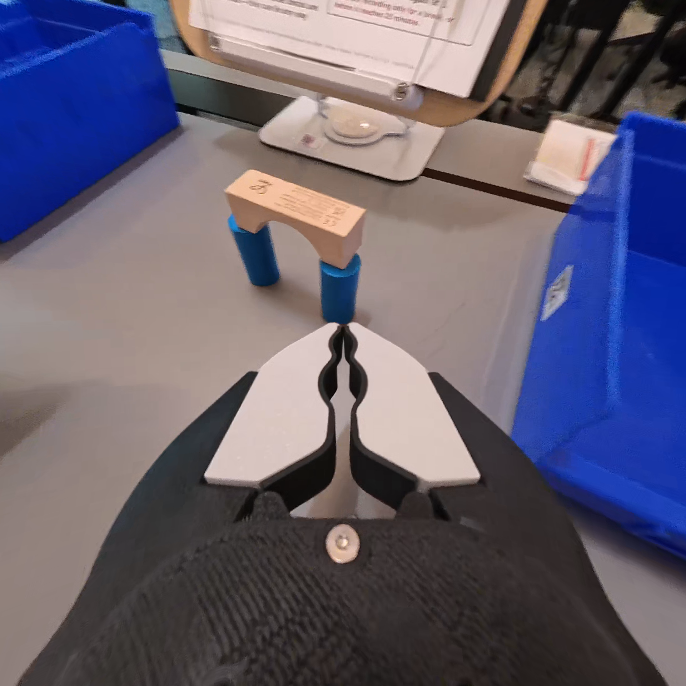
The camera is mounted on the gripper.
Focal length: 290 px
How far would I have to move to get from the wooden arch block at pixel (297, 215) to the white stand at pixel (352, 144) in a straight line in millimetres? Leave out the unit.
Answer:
277
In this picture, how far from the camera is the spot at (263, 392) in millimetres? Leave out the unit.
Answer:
87
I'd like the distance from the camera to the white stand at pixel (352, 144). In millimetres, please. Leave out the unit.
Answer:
383
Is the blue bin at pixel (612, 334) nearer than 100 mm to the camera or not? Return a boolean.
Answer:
False
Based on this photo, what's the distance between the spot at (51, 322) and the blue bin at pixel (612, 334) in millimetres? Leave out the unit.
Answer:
380
